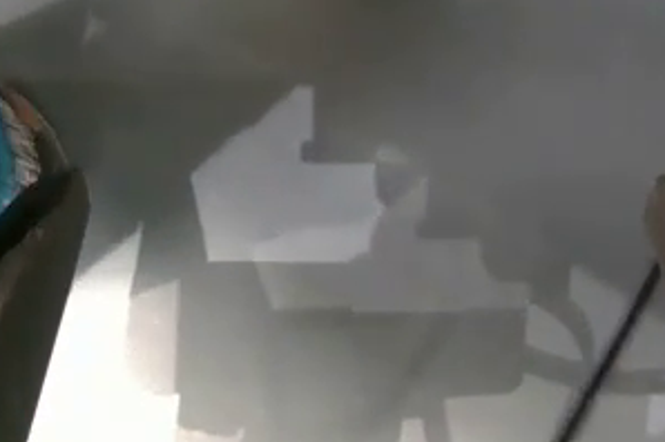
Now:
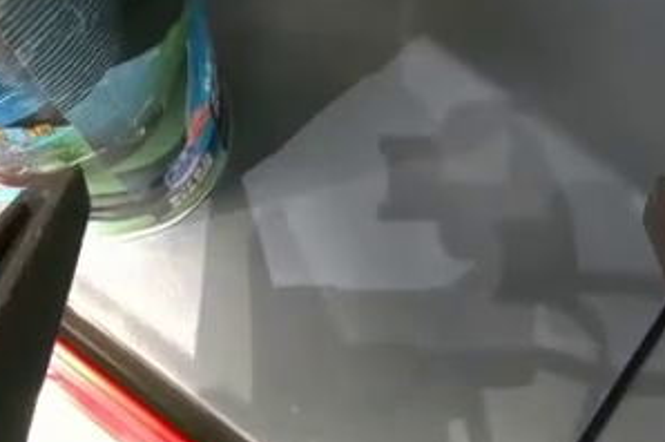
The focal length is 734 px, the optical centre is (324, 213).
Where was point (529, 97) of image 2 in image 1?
[432, 146]
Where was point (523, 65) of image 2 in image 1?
[423, 109]
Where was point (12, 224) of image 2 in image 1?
on the gripper
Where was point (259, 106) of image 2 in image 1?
[111, 179]
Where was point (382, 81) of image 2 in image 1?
[258, 139]
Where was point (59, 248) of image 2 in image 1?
on the gripper
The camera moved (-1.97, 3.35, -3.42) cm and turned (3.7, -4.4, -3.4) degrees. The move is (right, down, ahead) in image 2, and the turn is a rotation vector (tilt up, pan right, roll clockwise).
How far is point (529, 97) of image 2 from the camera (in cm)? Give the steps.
Match in image 1: (432, 146)
Lens distortion: small
Corrected for the turn = (432, 146) rotated by (-3.7, 4.4, 3.4) degrees = (492, 201)
Shift in y = 201 − 97 = 104 px
Pixels from centre = 201 − 213 = -12 px
Depth = (focal length × move down − pixels from centre × move ahead) ÷ shift = (734 × 3.35 − (-12) × (-3.42)) ÷ 104 = (2458.9 − 41.04) ÷ 104 = 2417.86 ÷ 104 = 23.2 cm
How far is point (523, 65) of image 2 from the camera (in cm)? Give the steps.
Match in image 1: (423, 109)
Lens distortion: small
Corrected for the turn = (423, 109) rotated by (-3.7, 4.4, 3.4) degrees = (485, 164)
Shift in y = 164 − 65 = 99 px
Pixels from centre = 164 − 213 = -49 px
Depth = (focal length × move down − pixels from centre × move ahead) ÷ shift = (734 × 3.35 − (-49) × (-3.42)) ÷ 99 = (2458.9 − 167.58) ÷ 99 = 2291.32 ÷ 99 = 23.1 cm
